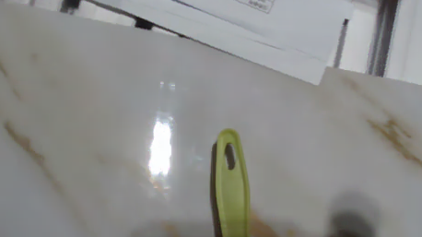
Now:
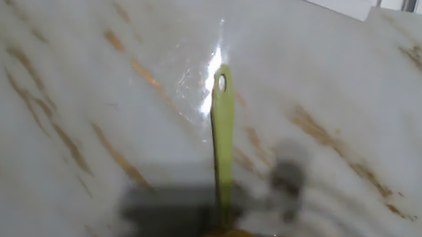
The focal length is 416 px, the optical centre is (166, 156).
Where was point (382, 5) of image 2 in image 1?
[342, 67]
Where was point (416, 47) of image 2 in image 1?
[392, 121]
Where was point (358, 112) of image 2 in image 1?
[315, 207]
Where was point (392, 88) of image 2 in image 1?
[361, 175]
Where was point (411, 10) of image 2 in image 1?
[380, 74]
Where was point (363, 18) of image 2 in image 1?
[317, 82]
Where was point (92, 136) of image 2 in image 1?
out of view
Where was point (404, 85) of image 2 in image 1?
[377, 172]
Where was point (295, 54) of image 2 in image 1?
[226, 126]
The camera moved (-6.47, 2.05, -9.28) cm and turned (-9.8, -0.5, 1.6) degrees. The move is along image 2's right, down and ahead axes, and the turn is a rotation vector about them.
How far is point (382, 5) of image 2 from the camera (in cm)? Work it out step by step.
Same point in image 1: (342, 67)
Lens distortion: small
Without the rotation = (342, 67) rotated by (9.8, 0.5, -1.6) degrees = (352, -17)
Parallax in x = 352 - 382 = -30 px
Pixels from centre = 352 - 166 = 186 px
Depth = (focal length * move right - pixels from centre * move ahead) / parallax = (416 * (-6.47) - 186 * (-9.28)) / (-30) = (-2691.52 - (-1726.08)) / (-30) = -965.44 / (-30) = 32.2 cm
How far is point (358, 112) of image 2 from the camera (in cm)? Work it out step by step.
Same point in image 1: (315, 207)
Lens distortion: small
Without the rotation = (315, 207) rotated by (9.8, 0.5, -1.6) degrees = (319, 131)
Parallax in x = 319 - 358 = -39 px
Pixels from centre = 319 - 166 = 153 px
Depth = (focal length * move right - pixels from centre * move ahead) / parallax = (416 * (-6.47) - 153 * (-9.28)) / (-39) = (-2691.52 - (-1419.84)) / (-39) = -1271.68 / (-39) = 32.6 cm
